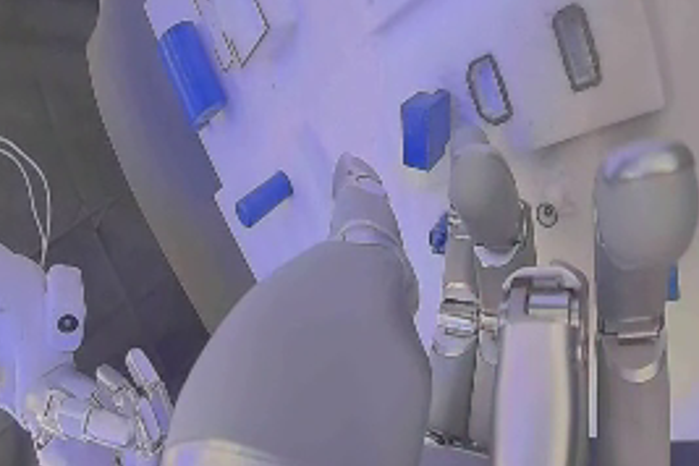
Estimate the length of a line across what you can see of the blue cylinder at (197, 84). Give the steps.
True size ~ 6.5 cm
Edge pixels: (174, 28), (212, 117)
Size in pixels = sqrt((212 - 174)**2 + (117 - 28)**2) = 97 px
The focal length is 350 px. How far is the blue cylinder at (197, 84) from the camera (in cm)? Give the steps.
Depth = focal length * true size / size in pixels = 350 * 6.5 / 97 = 23.5 cm
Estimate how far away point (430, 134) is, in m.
0.139
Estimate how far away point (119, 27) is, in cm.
32.7
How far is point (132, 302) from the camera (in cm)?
86.4
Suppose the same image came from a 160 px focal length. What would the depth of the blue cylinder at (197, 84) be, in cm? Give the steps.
Depth = focal length * true size / size in pixels = 160 * 6.5 / 97 = 10.7 cm
